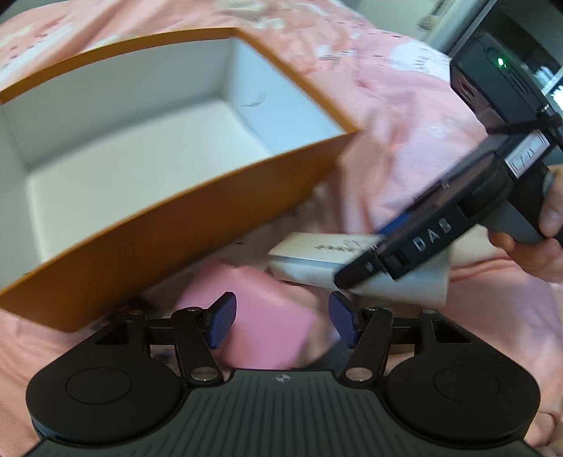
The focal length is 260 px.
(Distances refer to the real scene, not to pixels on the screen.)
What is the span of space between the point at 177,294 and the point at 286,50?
0.537 meters

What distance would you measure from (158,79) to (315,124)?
0.642ft

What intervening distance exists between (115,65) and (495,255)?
0.462 m

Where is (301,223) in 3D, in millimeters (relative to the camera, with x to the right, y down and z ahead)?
(21, -13, 300)

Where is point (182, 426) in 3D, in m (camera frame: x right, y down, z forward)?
(-0.020, 0.038, 0.039)

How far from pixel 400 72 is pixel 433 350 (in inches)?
17.26

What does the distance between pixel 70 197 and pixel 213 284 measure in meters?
0.184

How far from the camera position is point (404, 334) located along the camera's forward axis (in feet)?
0.294

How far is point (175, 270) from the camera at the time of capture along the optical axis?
0.210 m

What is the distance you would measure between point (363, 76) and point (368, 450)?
1.711 feet

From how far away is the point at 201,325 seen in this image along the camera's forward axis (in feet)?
0.321

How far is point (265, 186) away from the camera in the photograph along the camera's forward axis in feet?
0.612

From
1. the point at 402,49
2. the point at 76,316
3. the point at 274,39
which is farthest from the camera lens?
the point at 274,39

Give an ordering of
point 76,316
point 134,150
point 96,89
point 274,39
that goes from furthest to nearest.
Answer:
point 274,39
point 134,150
point 96,89
point 76,316

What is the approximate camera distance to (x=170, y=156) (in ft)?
0.888

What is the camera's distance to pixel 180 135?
0.945 ft

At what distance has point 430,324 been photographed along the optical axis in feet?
0.256

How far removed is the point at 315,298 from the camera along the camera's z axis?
229mm

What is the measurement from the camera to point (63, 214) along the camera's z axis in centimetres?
19.5

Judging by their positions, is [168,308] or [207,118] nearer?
[168,308]

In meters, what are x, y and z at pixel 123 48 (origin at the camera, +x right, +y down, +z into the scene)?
(-0.163, -0.192, 0.181)

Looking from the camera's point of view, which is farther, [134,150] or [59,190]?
[134,150]

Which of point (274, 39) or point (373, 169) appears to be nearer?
point (373, 169)
